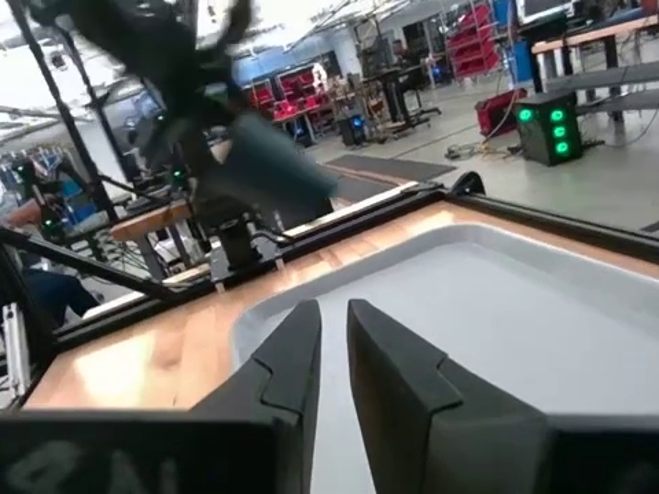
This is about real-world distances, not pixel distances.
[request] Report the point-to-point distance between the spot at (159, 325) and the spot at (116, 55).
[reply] 426 millimeters
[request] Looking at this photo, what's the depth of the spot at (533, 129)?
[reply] 3469 millimeters
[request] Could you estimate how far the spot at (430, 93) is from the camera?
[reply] 5764 millimeters
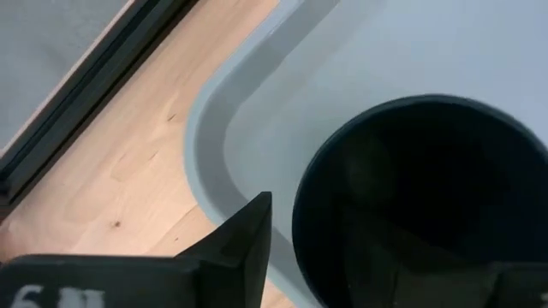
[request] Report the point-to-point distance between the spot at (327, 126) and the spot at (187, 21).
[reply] 117 millimeters
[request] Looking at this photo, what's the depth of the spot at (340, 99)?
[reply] 182 millimeters
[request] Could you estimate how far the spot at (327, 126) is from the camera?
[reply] 184 millimeters
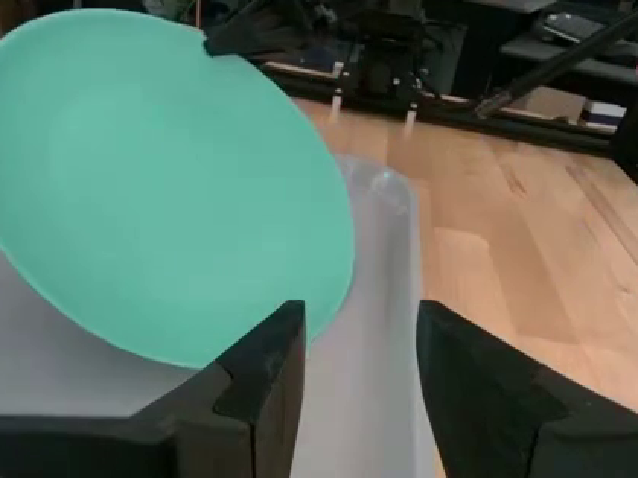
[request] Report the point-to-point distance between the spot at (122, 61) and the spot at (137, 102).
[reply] 26 millimeters
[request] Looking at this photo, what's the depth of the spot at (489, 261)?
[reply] 439 millimeters
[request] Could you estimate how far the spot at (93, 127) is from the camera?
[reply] 290 millimeters
